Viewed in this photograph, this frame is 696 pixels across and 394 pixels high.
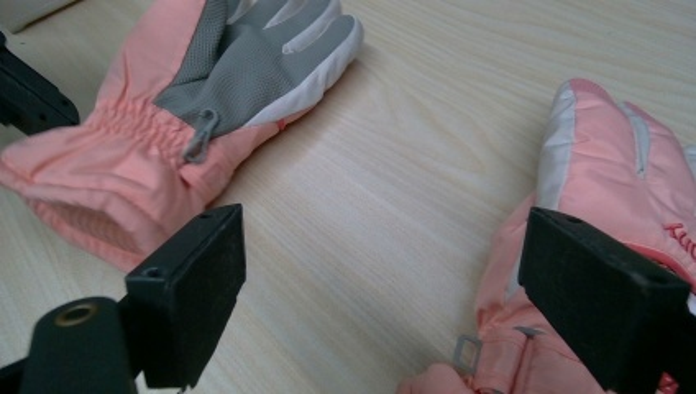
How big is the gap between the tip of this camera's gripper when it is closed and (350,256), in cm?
6.2

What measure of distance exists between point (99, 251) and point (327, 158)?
12.2 cm

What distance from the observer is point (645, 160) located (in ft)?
0.444

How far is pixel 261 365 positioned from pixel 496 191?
13.9cm

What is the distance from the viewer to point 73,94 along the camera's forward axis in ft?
0.782

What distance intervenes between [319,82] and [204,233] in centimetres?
14.2

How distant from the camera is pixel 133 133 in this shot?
0.556 feet

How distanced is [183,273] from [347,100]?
17.4 centimetres

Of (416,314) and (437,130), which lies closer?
(416,314)

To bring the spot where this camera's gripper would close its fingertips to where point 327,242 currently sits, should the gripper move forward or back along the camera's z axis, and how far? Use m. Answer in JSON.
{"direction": "forward", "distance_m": 0.062}

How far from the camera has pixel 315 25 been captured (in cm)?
20.8

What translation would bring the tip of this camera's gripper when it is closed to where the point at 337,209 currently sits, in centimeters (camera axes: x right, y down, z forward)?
(-1.4, 0.0, 7.1)

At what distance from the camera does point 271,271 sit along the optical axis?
6.65 inches

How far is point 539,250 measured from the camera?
84mm

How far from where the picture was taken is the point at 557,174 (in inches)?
5.23

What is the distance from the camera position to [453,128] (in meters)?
0.204

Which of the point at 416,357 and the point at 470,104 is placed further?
the point at 470,104

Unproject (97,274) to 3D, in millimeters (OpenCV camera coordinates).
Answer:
(-122, 38, 173)

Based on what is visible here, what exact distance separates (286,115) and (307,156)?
0.025 metres

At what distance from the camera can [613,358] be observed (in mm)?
64

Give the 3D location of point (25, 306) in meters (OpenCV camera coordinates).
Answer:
(-0.152, 0.052, 0.168)

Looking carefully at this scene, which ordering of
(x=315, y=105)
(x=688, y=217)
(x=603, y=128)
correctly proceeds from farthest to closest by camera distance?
1. (x=315, y=105)
2. (x=603, y=128)
3. (x=688, y=217)

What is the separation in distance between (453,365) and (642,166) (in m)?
0.105

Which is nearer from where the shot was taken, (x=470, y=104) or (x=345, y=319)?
(x=345, y=319)

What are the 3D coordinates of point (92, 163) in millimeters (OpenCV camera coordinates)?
(-113, -15, 158)

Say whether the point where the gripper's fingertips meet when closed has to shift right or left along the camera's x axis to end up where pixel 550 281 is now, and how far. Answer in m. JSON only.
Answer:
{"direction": "right", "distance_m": 0.037}

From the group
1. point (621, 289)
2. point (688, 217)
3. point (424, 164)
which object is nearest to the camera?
point (621, 289)
